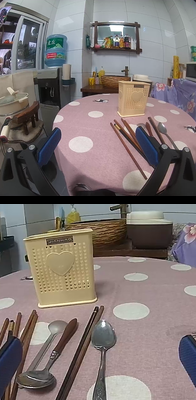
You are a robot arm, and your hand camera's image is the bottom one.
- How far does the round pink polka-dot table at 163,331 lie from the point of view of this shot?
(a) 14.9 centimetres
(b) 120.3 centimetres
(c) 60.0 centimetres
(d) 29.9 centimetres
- (d)
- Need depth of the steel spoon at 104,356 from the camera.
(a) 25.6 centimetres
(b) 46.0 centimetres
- (a)
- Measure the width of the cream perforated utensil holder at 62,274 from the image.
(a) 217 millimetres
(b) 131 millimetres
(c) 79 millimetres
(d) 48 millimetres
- (b)
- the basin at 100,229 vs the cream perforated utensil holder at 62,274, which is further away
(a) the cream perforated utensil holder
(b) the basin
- (b)
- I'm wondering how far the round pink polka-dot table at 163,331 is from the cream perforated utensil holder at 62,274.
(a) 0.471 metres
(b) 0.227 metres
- (b)
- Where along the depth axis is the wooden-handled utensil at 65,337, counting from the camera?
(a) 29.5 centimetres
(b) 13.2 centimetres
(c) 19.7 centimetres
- (a)
